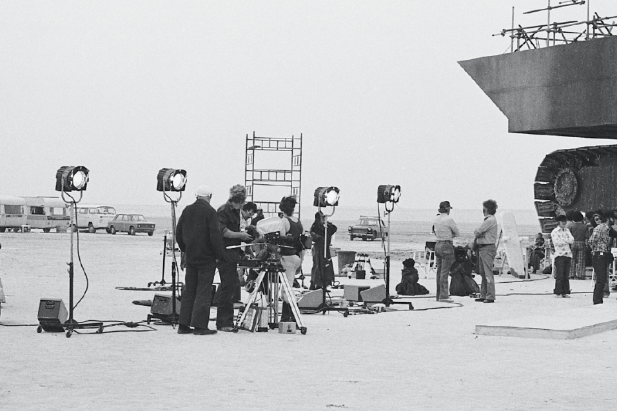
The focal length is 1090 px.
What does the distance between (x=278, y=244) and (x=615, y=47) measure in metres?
16.0

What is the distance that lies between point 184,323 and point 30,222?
58253mm

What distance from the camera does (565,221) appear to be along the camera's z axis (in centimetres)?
2310

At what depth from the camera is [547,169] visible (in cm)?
3350

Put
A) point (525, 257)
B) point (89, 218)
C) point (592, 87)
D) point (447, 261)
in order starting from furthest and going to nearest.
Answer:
1. point (89, 218)
2. point (525, 257)
3. point (592, 87)
4. point (447, 261)

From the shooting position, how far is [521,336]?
1334 centimetres

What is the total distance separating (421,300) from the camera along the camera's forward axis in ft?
64.6

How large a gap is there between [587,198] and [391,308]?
1645cm

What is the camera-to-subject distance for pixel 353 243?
6032 cm

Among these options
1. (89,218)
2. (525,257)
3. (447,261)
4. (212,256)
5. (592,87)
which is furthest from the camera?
(89,218)

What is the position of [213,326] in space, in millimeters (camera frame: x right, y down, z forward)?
(-1266, 1617, 14505)

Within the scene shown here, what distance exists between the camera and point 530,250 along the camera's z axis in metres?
31.7

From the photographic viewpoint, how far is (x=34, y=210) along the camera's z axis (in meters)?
70.2

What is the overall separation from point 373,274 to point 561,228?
5.68 metres

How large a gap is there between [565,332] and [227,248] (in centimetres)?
428

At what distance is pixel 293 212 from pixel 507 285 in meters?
9.16

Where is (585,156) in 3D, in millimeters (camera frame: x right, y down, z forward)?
(8273, -1477, 32293)

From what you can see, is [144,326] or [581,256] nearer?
[144,326]

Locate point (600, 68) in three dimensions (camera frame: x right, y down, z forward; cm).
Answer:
(736, -345, 2727)

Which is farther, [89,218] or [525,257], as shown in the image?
[89,218]

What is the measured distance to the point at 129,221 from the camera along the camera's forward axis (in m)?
70.8

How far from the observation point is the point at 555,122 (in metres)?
28.7

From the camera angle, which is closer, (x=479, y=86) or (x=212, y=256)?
(x=212, y=256)
